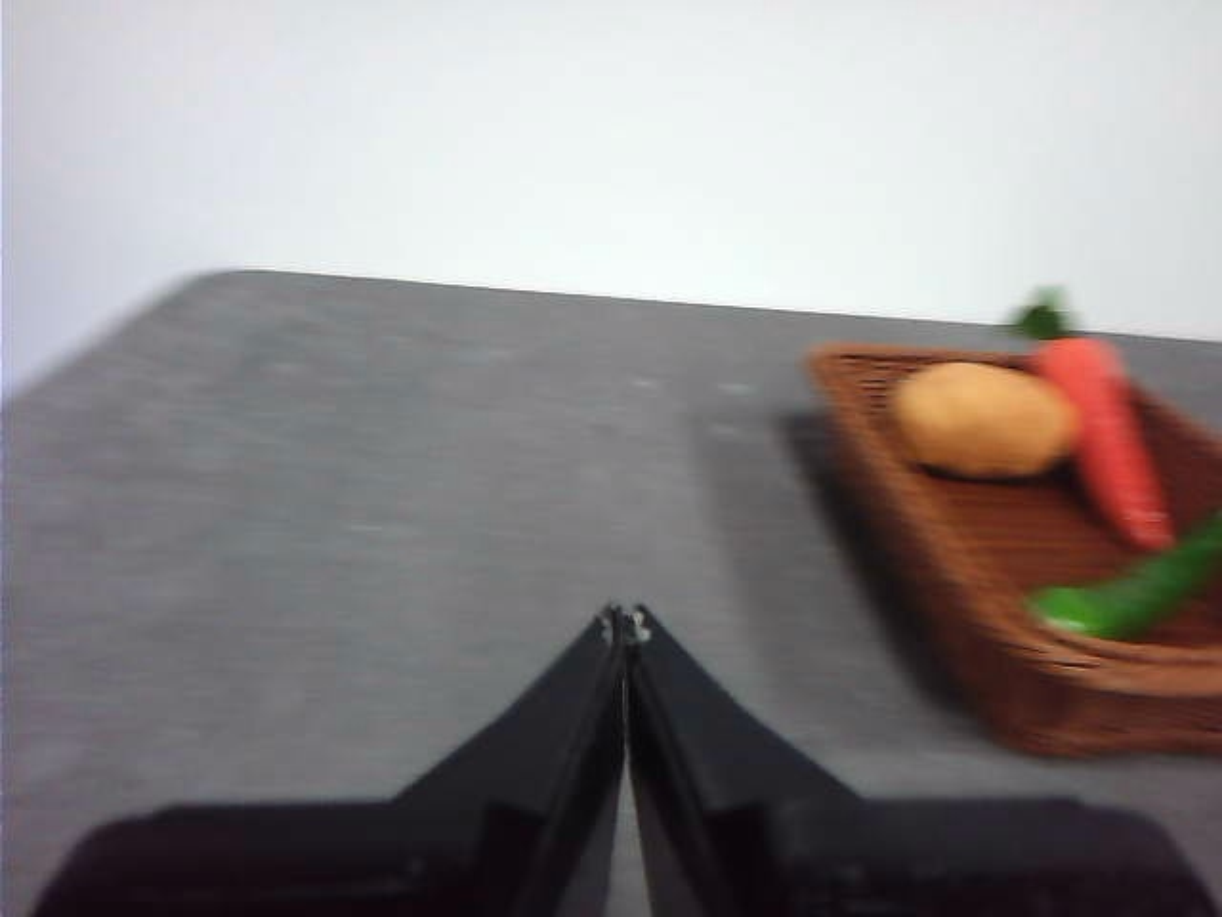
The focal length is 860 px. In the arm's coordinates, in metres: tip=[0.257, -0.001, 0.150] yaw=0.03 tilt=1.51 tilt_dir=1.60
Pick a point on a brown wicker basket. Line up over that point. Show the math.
Brown wicker basket: pixel (1169, 698)
Going straight down, the gripper lands: below the picture
Error right in the picture ≈ 0.187 m
Error up in the picture ≈ 0.117 m
Picture right, in the arm's axes = (cos(yaw), sin(yaw)) = (cos(0.03), sin(0.03)) = (1.000, 0.030)
Picture up, in the arm's axes = (-sin(yaw), cos(yaw)) = (-0.030, 1.000)
Move = error right * picture right + error up * picture up = 0.187 * (1.000, 0.030) + 0.117 * (-0.030, 1.000) = (0.183, 0.123) m
Target = tip + move = (0.257, -0.001) + (0.183, 0.123) = (0.440, 0.122) m
Distance to move = sqrt(0.183^2 + 0.123^2) = 0.220 m
Already lined up (within 0.02 m)? 0.220 >= 0.02, so no
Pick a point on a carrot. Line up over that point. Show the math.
Carrot: pixel (1083, 367)
Going straight down, the gripper lands: below the picture
Error right in the picture ≈ 0.258 m
Error up in the picture ≈ 0.351 m
Picture right, in the arm's axes = (cos(yaw), sin(yaw)) = (cos(0.03), sin(0.03)) = (1.000, 0.030)
Picture up, in the arm's axes = (-sin(yaw), cos(yaw)) = (-0.030, 1.000)
Move = error right * picture right + error up * picture up = 0.258 * (1.000, 0.030) + 0.351 * (-0.030, 1.000) = (0.247, 0.359) m
Target = tip + move = (0.257, -0.001) + (0.247, 0.359) = (0.504, 0.358) m
Distance to move = sqrt(0.247^2 + 0.359^2) = 0.436 m
Already lined up (within 0.02 m)? 0.436 >= 0.02, so no
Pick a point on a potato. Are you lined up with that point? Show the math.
Potato: pixel (969, 419)
Going straight down, the gripper lands: below the picture
Error right in the picture ≈ 0.188 m
Error up in the picture ≈ 0.316 m
Picture right, in the arm's axes = (cos(yaw), sin(yaw)) = (cos(0.03), sin(0.03)) = (1.000, 0.030)
Picture up, in the arm's axes = (-sin(yaw), cos(yaw)) = (-0.030, 1.000)
Move = error right * picture right + error up * picture up = 0.188 * (1.000, 0.030) + 0.316 * (-0.030, 1.000) = (0.179, 0.322) m
Target = tip + move = (0.257, -0.001) + (0.179, 0.322) = (0.436, 0.321) m
Distance to move = sqrt(0.179^2 + 0.322^2) = 0.368 m
Lined up (within 0.02 m)? 0.368 >= 0.02, so no
